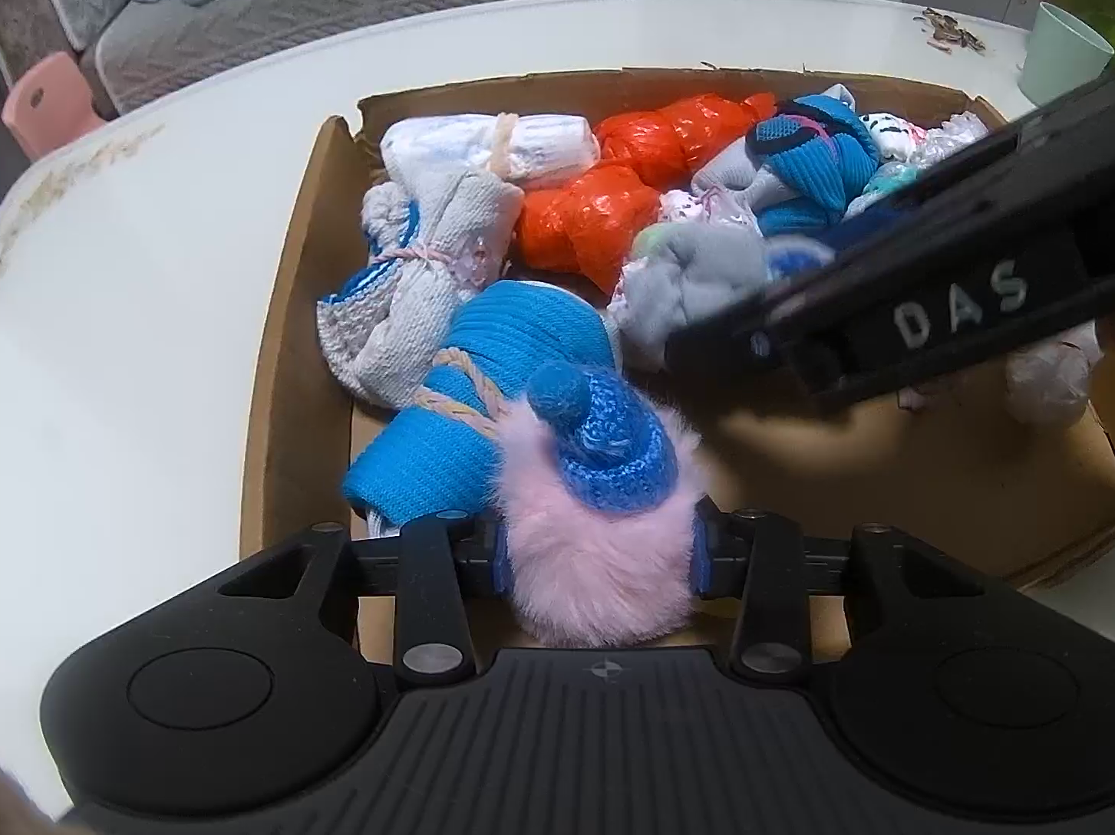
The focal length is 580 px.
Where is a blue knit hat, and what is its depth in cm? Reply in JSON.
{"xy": [613, 445], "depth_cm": 11.3}
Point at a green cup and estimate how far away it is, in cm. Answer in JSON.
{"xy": [1057, 50], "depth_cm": 30.1}
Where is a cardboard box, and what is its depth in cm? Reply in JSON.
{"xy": [1027, 504], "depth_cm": 17.1}
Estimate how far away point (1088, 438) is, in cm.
18.6
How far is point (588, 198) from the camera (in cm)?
19.7
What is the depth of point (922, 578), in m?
0.077
